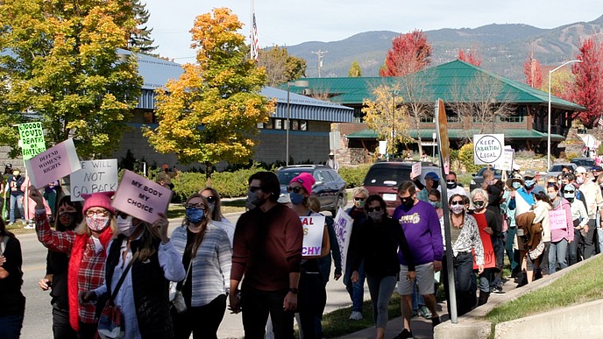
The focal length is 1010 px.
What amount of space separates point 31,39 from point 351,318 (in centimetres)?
2072

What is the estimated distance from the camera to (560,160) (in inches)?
2830

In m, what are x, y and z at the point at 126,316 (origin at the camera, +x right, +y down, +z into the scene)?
(-1.10, 0.93, 6.43)

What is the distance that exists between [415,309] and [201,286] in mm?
5848

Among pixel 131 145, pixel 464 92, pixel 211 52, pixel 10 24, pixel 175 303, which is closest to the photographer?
pixel 175 303

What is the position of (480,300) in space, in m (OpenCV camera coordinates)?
(2.49, 1.83, 13.91)

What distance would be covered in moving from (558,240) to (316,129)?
4542cm

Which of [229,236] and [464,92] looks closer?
[229,236]

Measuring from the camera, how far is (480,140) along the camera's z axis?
23.4 metres

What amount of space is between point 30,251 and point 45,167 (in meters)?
13.8

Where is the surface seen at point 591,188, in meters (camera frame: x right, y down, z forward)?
(5.34, 0.35, 18.38)

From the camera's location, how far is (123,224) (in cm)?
695

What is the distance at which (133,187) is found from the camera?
21.7ft

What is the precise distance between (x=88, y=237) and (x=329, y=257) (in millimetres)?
5978

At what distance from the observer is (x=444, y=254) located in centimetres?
1310

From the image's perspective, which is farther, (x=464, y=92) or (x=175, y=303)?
(x=464, y=92)

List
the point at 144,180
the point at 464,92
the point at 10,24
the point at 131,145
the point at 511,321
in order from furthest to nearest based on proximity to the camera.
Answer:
the point at 464,92 → the point at 131,145 → the point at 10,24 → the point at 511,321 → the point at 144,180

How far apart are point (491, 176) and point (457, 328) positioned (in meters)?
8.34

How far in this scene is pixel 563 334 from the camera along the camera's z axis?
1046 centimetres

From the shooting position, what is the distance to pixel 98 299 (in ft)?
22.0

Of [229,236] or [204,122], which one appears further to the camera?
[204,122]

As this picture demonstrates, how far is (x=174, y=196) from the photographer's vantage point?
124 feet

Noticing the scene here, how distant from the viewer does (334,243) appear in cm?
1325
